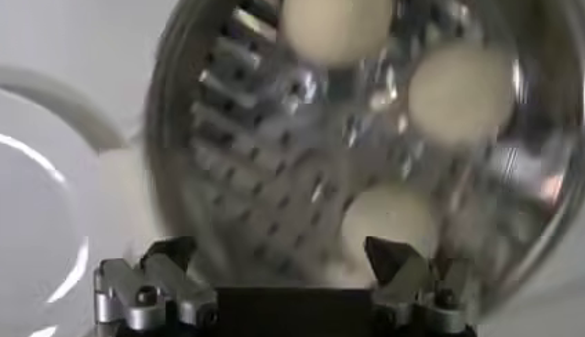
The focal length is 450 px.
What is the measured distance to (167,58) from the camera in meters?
0.260

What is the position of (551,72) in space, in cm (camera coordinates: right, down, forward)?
(18.5, -6.9, 33.3)

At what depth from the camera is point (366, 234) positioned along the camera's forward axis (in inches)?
13.46

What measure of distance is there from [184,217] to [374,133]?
6.29 inches

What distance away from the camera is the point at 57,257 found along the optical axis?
483 mm

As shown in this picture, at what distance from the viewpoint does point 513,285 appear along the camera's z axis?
327 mm

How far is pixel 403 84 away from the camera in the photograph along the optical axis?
0.352 metres

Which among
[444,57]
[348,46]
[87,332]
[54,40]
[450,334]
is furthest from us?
[87,332]

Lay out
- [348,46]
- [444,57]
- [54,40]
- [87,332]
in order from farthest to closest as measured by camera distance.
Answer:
1. [87,332]
2. [54,40]
3. [444,57]
4. [348,46]

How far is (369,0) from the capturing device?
28.8 cm

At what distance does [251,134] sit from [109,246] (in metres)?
0.245

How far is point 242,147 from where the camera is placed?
0.344m

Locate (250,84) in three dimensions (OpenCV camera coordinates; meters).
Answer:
(-0.032, -0.062, 0.332)

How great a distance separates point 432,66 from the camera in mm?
338

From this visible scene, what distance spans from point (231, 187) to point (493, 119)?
198 millimetres

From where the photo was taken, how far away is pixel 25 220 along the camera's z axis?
468mm

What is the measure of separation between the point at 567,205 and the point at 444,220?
8.9 centimetres

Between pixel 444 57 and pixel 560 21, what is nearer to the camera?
pixel 560 21

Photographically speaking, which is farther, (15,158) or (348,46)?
(15,158)

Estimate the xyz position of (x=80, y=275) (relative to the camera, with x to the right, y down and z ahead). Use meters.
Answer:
(-0.235, 0.118, 0.492)

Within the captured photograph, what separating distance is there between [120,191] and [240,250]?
0.380ft

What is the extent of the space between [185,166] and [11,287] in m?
0.304
